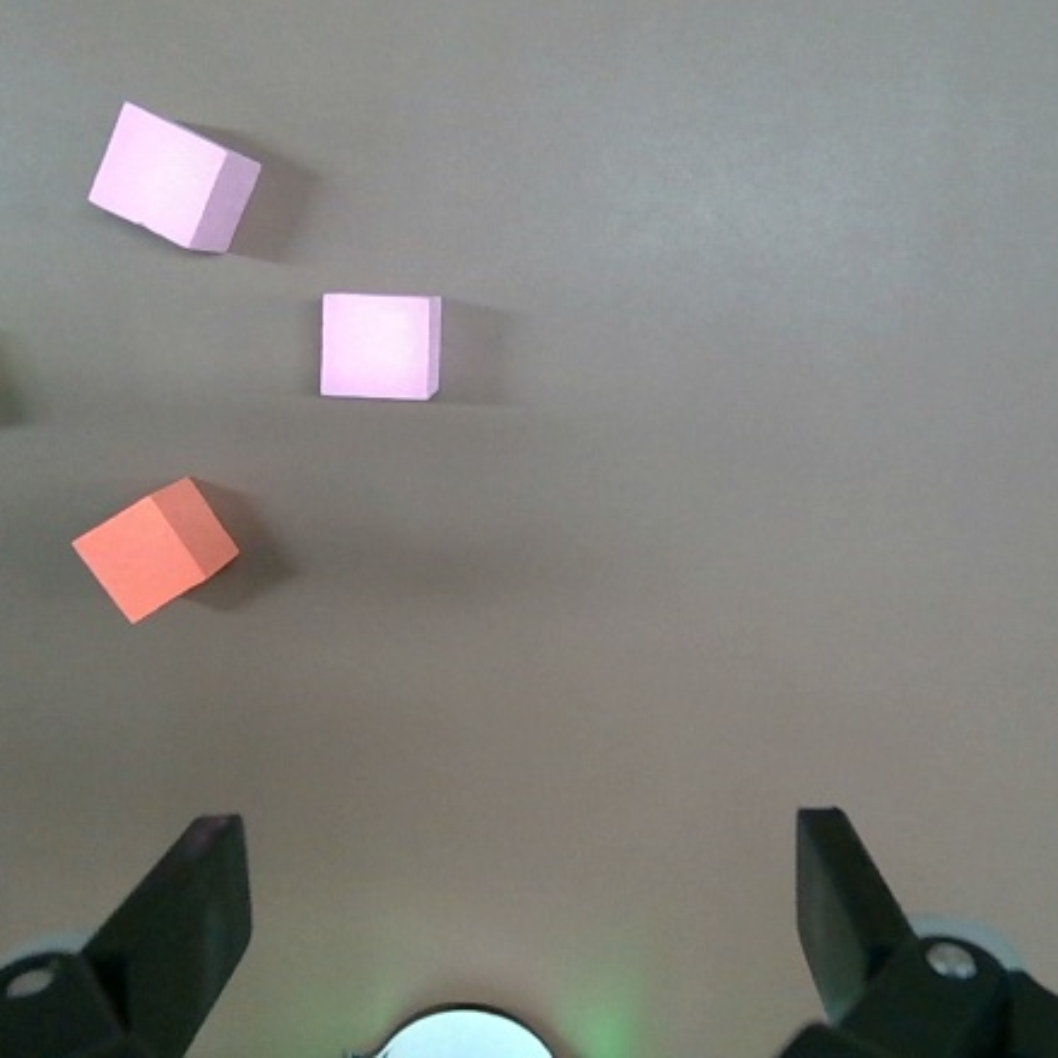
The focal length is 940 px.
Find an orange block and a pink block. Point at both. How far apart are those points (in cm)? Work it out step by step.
Orange block: at (165, 545), depth ≈ 56.6 cm
Pink block: at (177, 184), depth ≈ 52.8 cm
Offset across the image ≈ 21.0 cm
Depth offset = 56.6 - 52.8 = 3.8 cm
Straight-line distance = √(offset across the image² + depth offset²) = √(21.0² + 3.8²) = 21.3 cm
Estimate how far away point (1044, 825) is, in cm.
67.6
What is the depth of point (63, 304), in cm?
59.7
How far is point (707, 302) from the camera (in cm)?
59.7
